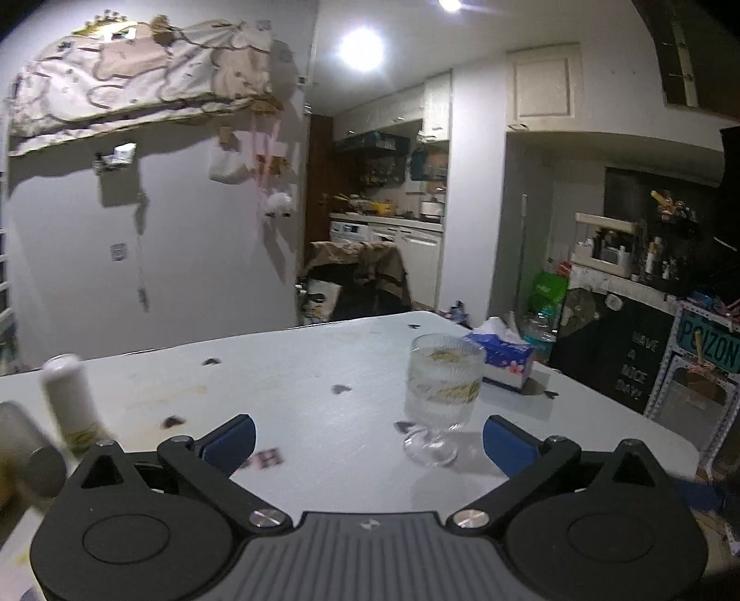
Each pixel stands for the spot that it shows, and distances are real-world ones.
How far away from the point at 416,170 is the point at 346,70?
1189mm

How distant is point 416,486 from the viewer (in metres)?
0.318

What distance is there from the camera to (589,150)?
135.9 cm

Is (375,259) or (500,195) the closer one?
(375,259)

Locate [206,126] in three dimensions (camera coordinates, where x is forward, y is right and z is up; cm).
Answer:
(91.6, -55.5, 71.6)

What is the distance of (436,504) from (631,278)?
1.518 metres

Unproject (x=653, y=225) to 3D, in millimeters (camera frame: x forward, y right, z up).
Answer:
(1264, 1475, 580)

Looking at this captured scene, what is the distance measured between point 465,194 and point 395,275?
0.825 meters

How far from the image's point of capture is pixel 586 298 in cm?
142.9

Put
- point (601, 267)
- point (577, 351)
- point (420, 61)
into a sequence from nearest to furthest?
point (601, 267), point (577, 351), point (420, 61)

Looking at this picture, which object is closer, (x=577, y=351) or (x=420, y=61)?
(x=577, y=351)

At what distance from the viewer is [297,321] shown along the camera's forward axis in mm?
1381

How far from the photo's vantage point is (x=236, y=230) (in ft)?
3.676

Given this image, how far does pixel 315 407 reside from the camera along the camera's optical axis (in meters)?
0.440

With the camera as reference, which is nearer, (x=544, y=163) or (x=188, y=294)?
(x=188, y=294)

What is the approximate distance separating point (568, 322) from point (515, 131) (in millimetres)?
1031

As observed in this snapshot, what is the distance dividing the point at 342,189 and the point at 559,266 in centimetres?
246.9

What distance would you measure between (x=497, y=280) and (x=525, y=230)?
12.82 inches

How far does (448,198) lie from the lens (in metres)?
1.980

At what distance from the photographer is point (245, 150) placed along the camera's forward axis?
1.018m

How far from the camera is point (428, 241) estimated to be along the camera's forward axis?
2.236 meters

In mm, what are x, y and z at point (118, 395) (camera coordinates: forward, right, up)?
(401, -366, -85)

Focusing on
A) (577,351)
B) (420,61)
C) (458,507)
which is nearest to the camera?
(458,507)
